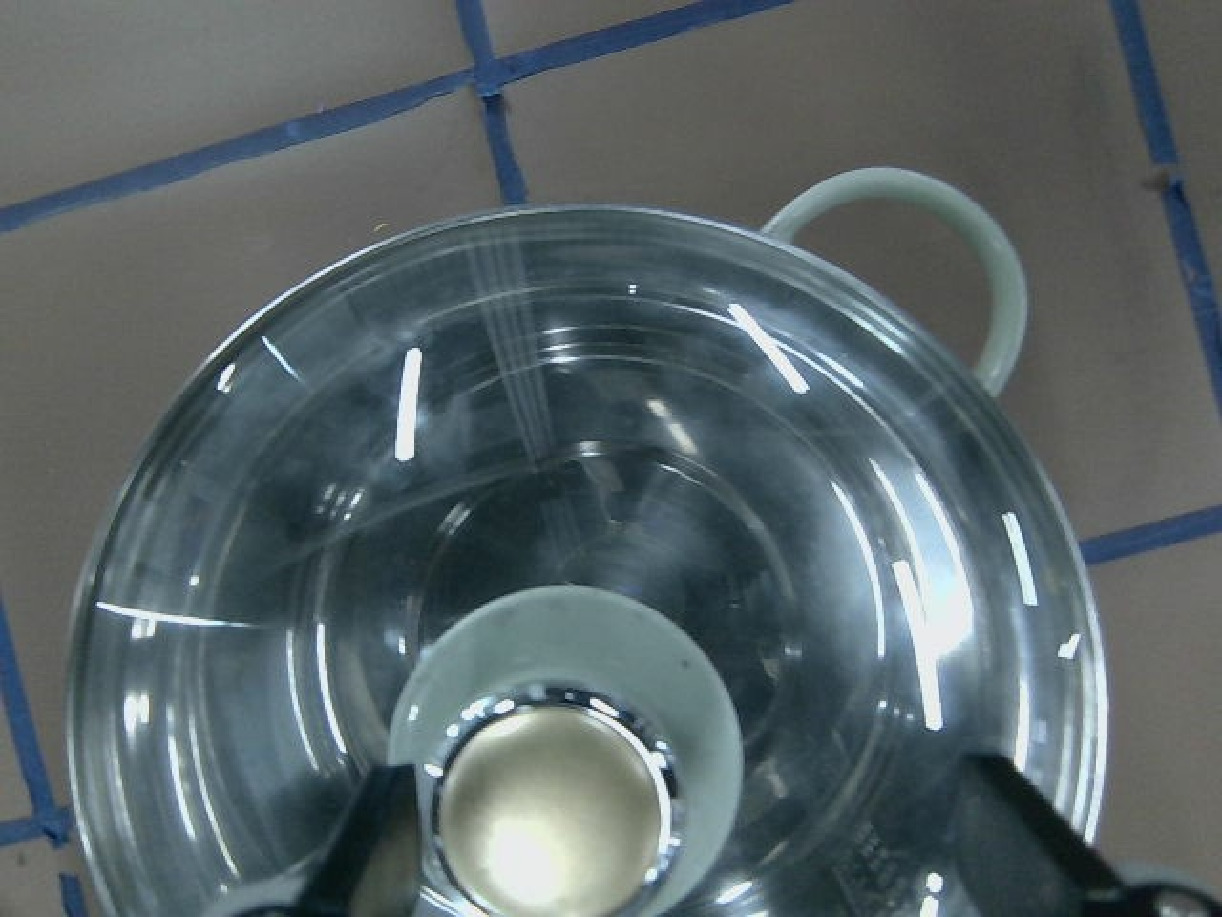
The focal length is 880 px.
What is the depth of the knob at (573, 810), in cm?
14.7
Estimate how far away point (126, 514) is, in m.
0.214
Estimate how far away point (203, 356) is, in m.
0.345
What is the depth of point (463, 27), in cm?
34.2
